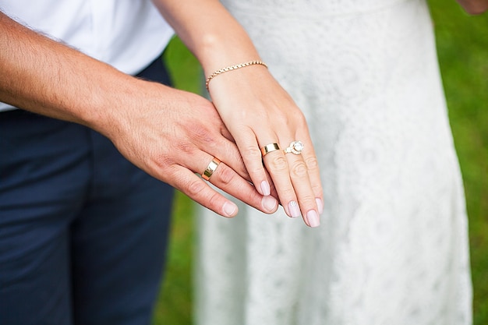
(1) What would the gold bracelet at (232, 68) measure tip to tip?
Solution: 5.9 centimetres
